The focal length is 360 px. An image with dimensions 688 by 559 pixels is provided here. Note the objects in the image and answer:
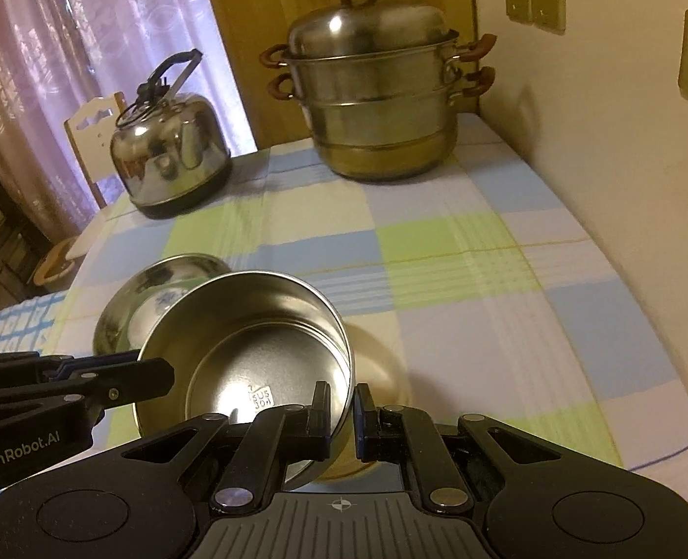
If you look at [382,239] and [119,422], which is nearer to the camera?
[119,422]

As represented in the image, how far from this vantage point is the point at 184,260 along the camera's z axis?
1.547 ft

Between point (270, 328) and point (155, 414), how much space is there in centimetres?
7.4

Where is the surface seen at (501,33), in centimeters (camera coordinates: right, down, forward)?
(28.1, -44.7, 50.5)

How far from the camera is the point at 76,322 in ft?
1.547

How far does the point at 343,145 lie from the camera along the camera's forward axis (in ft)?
1.764

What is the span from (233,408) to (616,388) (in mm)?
337

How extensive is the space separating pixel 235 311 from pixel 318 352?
1.87 inches

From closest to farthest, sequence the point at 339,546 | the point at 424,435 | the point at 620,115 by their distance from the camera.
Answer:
the point at 339,546 < the point at 424,435 < the point at 620,115

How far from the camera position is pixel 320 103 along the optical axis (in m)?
0.503

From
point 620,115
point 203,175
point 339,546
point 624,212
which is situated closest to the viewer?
point 339,546

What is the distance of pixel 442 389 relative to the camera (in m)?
0.316

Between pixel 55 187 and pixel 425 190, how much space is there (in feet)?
6.597

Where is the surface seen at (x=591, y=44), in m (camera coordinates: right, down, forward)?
(0.298, -0.291, 0.298)

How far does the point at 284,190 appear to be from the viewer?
0.606 metres

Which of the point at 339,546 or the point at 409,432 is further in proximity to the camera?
the point at 409,432

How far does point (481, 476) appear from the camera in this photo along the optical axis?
0.220ft

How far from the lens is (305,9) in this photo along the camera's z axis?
548 millimetres

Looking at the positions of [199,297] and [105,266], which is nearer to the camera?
[199,297]

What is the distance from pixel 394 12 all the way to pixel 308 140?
1.221 ft

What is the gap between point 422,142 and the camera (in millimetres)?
511

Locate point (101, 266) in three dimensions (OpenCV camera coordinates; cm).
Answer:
(-44.1, -3.0, 56.3)

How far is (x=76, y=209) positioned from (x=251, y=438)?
2.183 m
